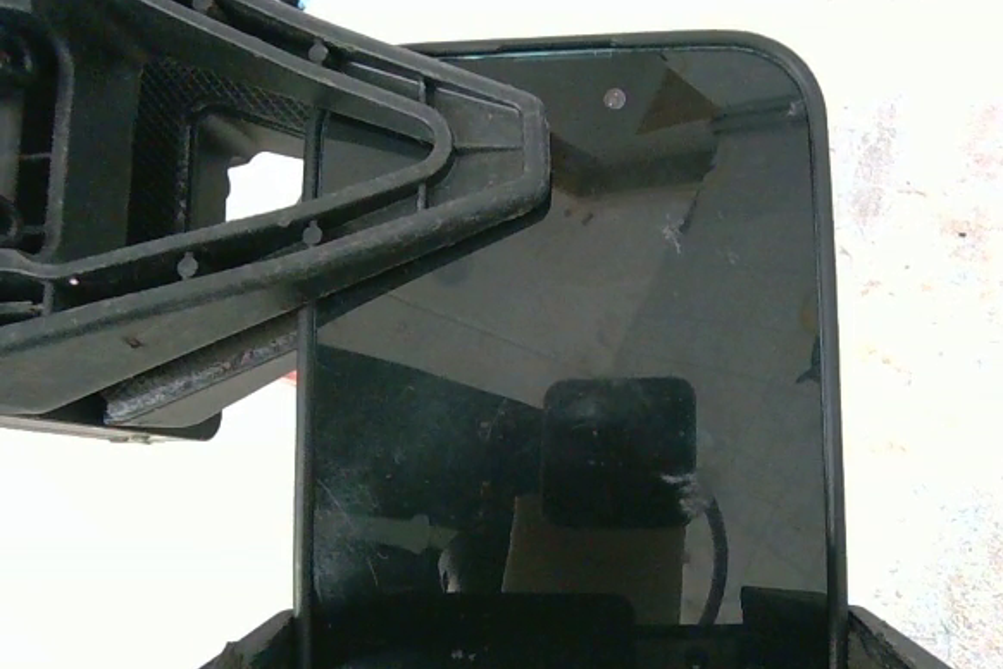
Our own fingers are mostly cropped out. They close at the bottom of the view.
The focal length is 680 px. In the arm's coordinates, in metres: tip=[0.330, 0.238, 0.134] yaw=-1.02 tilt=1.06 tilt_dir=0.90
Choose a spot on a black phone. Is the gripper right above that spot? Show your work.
Black phone: pixel (567, 331)
Going straight down, the gripper lands at: (572, 647)
Gap right in the image ≈ 0.013 m
Gap up in the image ≈ 0.037 m
Image right, in the arm's axes = (cos(yaw), sin(yaw)) = (cos(-1.02), sin(-1.02)) = (0.523, -0.852)
Image up, in the arm's axes = (-sin(yaw), cos(yaw)) = (0.852, 0.523)
Move = gap right × image right + gap up × image up = 0.013 × (0.523, -0.852) + 0.037 × (0.852, 0.523) = (0.038, 0.008) m
Goal = tip + move = (0.330, 0.238) + (0.038, 0.008) = (0.368, 0.246) m
Length of the move = √(0.038² + 0.008²) = 0.039 m
Lined up (within 0.02 m)? 0.039 ≥ 0.02, so no
